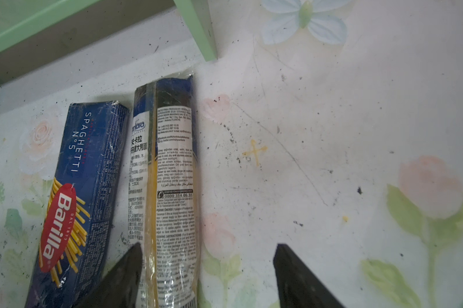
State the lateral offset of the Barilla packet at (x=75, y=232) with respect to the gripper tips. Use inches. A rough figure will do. Left 6 inches.
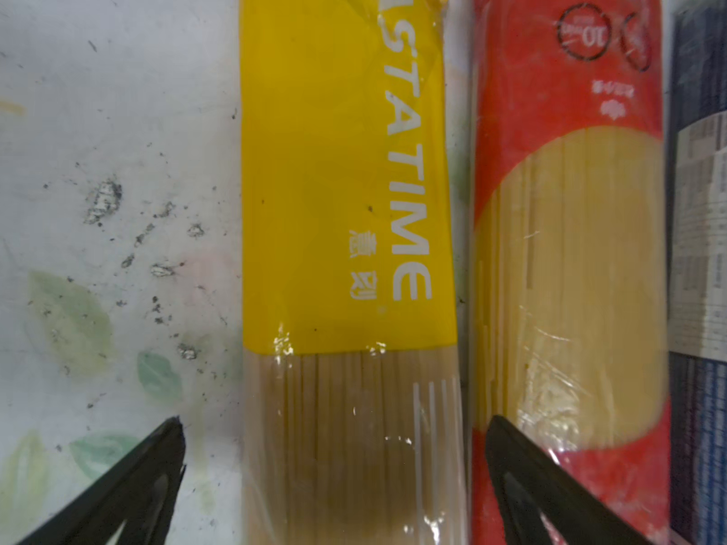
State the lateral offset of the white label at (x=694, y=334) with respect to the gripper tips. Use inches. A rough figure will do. Right 6 inches.
